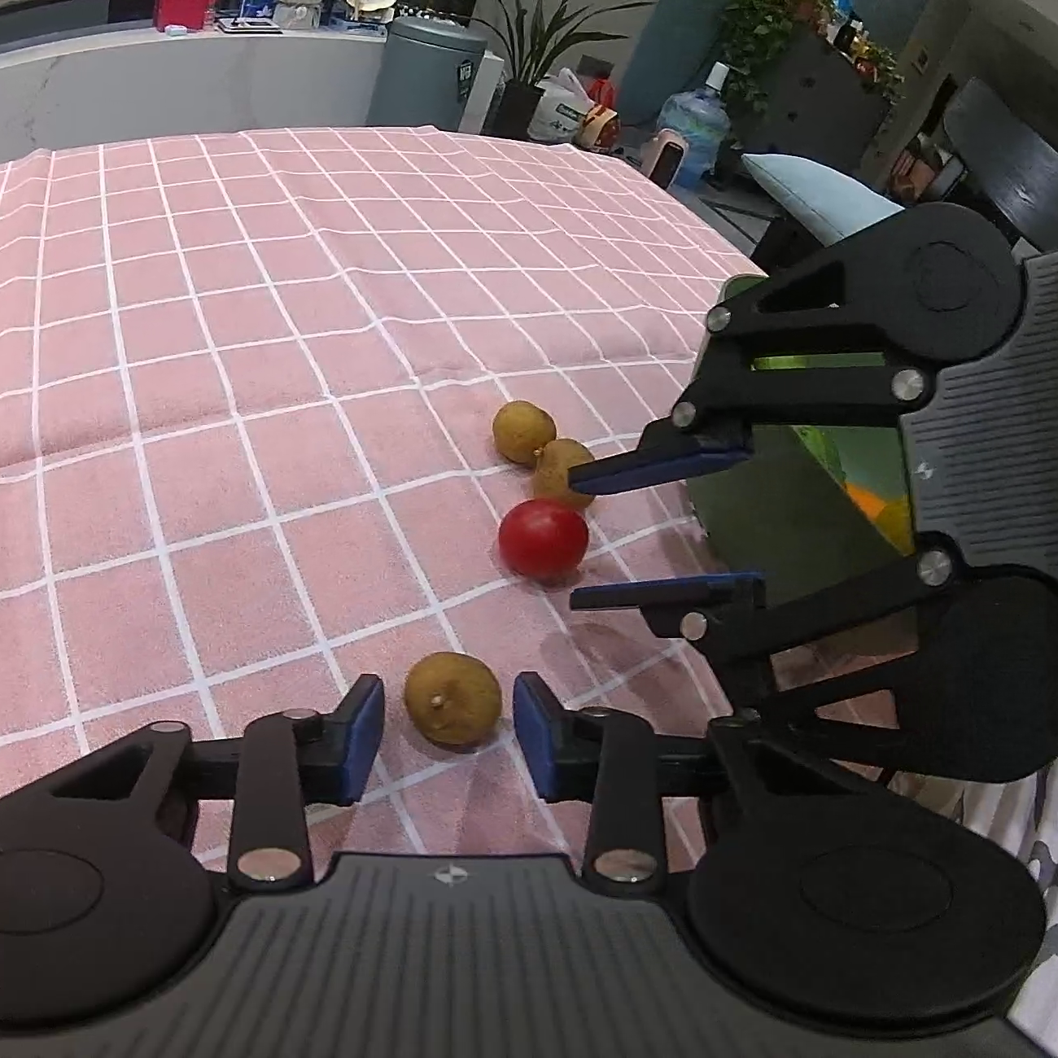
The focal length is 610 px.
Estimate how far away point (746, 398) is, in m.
0.131
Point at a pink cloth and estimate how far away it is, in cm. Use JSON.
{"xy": [146, 439], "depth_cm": 19.7}
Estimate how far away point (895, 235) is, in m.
0.097
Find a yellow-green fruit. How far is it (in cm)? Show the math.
Position in the image: (453, 692)
Opposite edges: (404, 699), (500, 699)
Span in the image = 500 - 404 = 96 px
Physical span ~ 2.6 cm
Distance = focal length * physical span / span in the image = 610 * 2.6 / 96 = 16.5 cm
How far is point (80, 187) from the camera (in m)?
0.288
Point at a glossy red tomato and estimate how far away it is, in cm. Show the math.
Position in the image: (539, 538)
Opposite edges: (500, 525), (584, 553)
Span in the image = sqrt((584 - 500)**2 + (553 - 525)**2) = 89 px
Physical span ~ 3.0 cm
Distance = focal length * physical span / span in the image = 610 * 3.0 / 89 = 20.6 cm
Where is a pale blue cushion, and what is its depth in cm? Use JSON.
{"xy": [819, 196], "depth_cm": 51.8}
